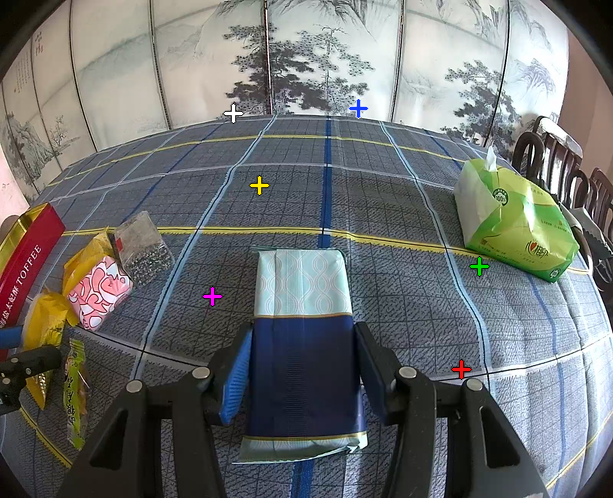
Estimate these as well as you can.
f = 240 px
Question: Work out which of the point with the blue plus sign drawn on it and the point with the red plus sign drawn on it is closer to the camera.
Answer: the point with the red plus sign drawn on it

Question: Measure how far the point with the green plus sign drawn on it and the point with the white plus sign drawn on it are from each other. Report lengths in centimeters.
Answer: 95.8 cm

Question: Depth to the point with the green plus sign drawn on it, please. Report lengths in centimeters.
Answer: 15.3 cm

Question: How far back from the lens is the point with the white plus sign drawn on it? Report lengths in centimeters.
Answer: 76.8 cm

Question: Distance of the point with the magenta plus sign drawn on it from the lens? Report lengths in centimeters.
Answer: 14.1 cm

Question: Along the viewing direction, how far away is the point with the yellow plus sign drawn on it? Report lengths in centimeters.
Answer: 22.1 cm

